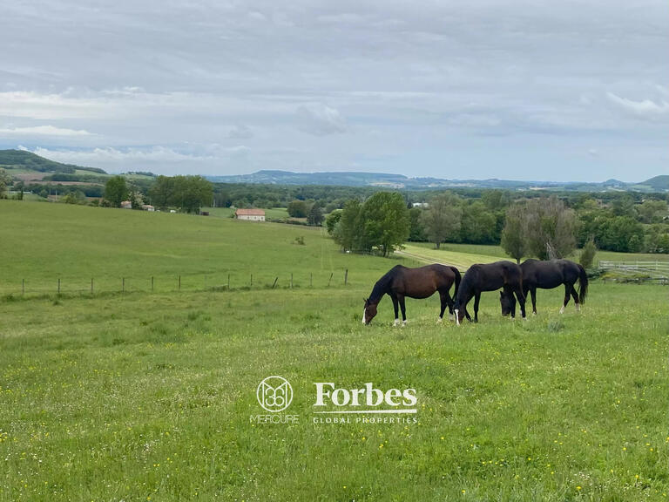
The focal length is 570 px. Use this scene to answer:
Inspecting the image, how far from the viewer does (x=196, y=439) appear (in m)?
8.52

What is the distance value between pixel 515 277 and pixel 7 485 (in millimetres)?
15340

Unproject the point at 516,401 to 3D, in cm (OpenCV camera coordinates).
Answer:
(297, 246, 925)

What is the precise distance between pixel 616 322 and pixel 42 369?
15.6 metres

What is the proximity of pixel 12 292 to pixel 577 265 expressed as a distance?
34150mm

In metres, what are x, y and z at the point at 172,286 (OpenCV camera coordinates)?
(-12.18, 2.66, 42.66)

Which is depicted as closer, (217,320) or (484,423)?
(484,423)

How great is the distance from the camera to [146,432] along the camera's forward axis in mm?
9016

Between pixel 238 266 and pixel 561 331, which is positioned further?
pixel 238 266

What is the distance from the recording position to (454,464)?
7395 mm

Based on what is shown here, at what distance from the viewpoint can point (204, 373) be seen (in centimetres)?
1283

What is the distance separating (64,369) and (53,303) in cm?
2031

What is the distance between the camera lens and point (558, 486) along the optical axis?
6.73 m

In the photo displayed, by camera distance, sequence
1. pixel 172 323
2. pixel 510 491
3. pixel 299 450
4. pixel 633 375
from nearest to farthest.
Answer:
pixel 510 491 < pixel 299 450 < pixel 633 375 < pixel 172 323

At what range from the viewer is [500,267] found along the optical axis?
18.5 meters

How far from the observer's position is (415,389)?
10.2 metres

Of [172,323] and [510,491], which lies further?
[172,323]

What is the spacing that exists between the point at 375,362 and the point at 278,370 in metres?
2.10

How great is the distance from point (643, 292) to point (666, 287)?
6318 millimetres

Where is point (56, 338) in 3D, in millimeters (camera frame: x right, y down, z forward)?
(-10222, 3215, 20781)

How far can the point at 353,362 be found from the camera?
1180cm

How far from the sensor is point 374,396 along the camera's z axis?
10.1 meters

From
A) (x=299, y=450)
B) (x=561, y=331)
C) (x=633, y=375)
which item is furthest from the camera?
(x=561, y=331)
